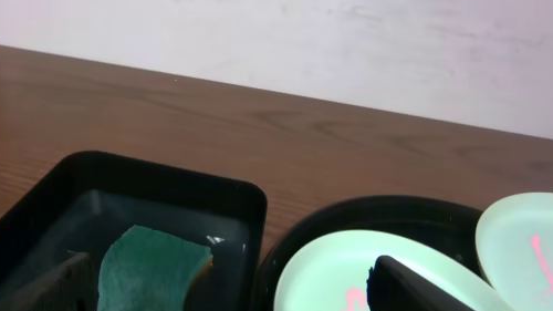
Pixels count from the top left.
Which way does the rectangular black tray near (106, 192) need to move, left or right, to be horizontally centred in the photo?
right

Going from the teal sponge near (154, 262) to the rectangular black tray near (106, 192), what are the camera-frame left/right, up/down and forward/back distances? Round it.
left 3in / up 1in / forward 4in

